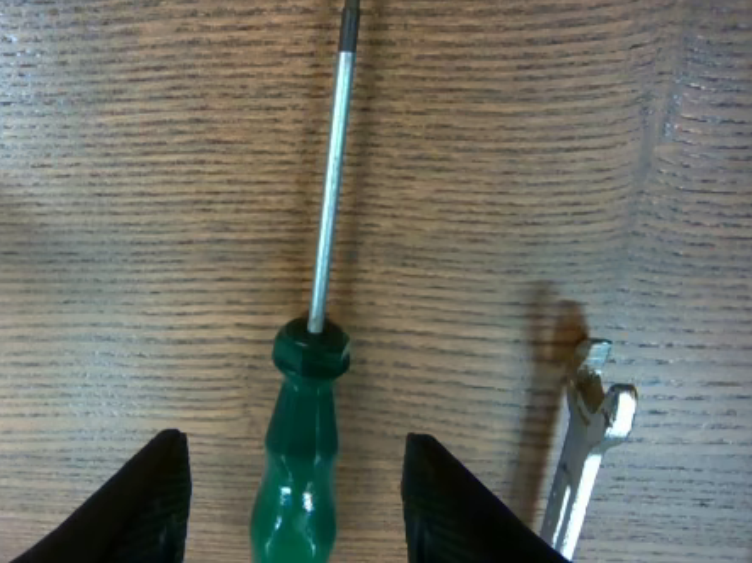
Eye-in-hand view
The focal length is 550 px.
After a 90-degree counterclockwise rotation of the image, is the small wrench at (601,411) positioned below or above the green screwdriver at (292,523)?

above

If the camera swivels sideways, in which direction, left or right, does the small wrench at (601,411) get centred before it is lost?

right

